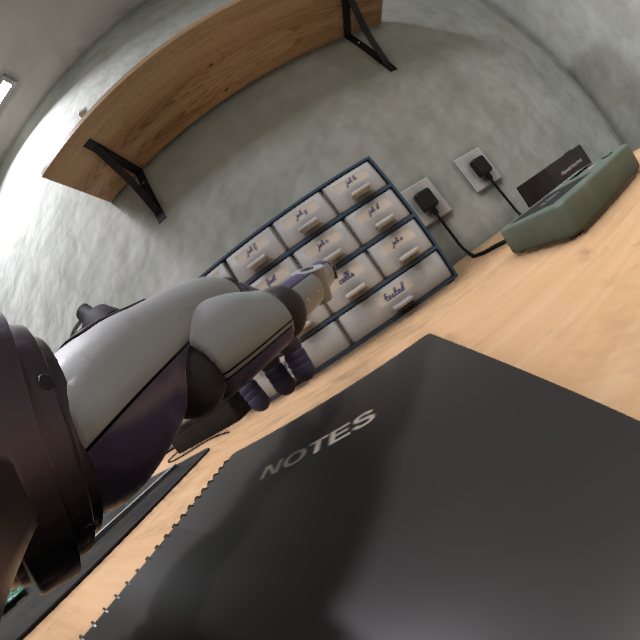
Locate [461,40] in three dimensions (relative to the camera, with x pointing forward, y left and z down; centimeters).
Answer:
(45.1, -39.8, -78.6)

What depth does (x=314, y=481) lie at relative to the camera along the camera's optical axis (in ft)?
0.261

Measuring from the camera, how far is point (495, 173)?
1.553 feet

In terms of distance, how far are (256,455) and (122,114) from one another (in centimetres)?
66.9

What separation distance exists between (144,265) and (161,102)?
1.251ft

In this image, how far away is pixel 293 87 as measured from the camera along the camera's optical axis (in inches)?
20.22

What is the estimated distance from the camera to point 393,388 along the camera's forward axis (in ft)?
0.375

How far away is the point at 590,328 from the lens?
6.4cm

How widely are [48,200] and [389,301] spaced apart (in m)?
1.145

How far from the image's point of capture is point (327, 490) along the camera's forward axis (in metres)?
0.070

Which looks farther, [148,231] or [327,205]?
[148,231]

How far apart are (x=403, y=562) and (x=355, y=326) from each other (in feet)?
1.035

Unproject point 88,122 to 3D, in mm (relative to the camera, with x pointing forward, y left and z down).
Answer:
(334, 460, -392)

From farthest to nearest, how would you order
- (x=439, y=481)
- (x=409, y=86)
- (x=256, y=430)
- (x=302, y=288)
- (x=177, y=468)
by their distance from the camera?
(x=409, y=86) → (x=177, y=468) → (x=256, y=430) → (x=302, y=288) → (x=439, y=481)

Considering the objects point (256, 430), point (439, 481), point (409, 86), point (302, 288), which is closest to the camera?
point (439, 481)

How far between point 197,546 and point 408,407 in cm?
8.9

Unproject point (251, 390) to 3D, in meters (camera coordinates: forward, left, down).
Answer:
(0.185, 0.046, 0.048)

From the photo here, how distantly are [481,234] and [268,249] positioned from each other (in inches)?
16.77

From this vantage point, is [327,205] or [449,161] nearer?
[327,205]

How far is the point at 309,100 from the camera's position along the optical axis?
51.3 centimetres

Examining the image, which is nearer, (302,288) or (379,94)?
(302,288)

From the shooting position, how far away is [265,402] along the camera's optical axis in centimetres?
18.6

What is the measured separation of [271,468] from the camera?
110mm
